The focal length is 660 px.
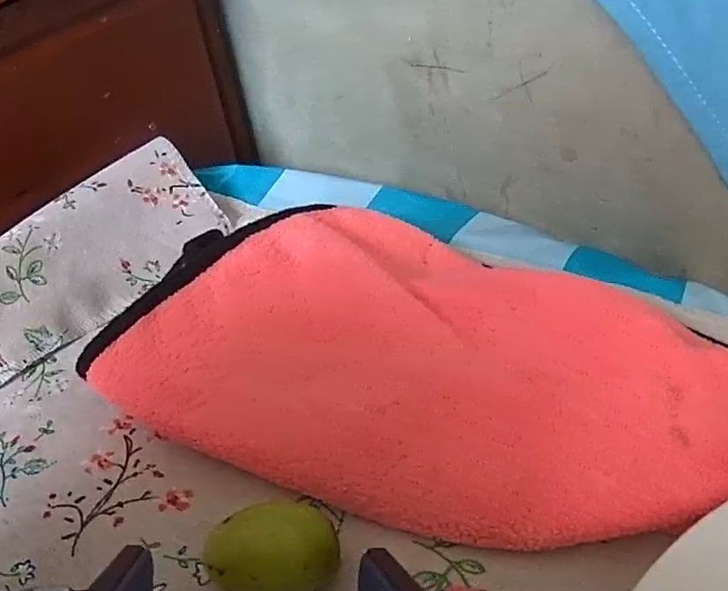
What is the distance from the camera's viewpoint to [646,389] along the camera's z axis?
0.612ft

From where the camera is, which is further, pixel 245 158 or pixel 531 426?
pixel 245 158

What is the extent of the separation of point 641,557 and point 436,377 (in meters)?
0.080

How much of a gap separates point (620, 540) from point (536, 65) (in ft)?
0.650

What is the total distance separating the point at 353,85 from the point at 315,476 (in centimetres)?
23.5

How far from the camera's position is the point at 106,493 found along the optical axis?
19.8 centimetres

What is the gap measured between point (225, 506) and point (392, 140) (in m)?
0.229

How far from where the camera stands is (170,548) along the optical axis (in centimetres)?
18.0

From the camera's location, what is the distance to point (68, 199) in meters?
0.309

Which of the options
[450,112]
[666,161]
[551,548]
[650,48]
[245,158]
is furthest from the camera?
[245,158]

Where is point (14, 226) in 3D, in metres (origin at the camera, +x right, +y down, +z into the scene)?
(-0.176, -0.041, 0.303)

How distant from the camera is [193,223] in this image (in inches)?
13.15

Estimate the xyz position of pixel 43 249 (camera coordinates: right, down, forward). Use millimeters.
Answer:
(-153, -26, 291)

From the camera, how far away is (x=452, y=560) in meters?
0.171

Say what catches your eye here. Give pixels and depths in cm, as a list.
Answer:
- green fruit [272, 551]: 15.7 cm
- coral towel [482, 415]: 18.4 cm

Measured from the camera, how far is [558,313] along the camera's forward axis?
0.213 meters

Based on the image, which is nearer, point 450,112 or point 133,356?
point 133,356

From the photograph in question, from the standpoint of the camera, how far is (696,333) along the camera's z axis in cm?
22.5
